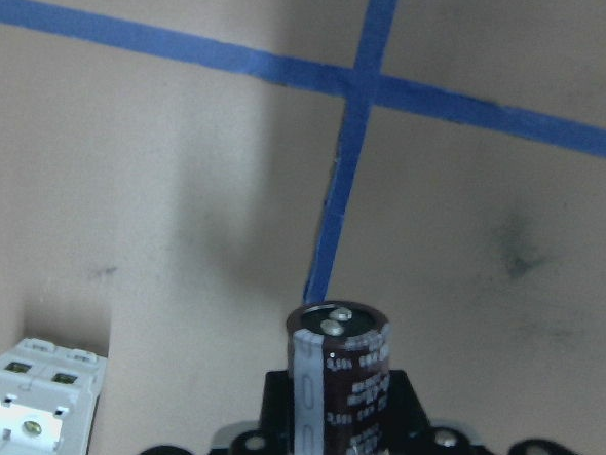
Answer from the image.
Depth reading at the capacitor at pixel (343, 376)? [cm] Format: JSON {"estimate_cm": 13.1}
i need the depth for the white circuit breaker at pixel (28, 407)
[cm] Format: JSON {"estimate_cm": 16.5}
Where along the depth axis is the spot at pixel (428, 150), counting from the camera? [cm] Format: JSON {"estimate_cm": 18.3}
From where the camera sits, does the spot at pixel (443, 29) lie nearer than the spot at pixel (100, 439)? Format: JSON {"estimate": true}
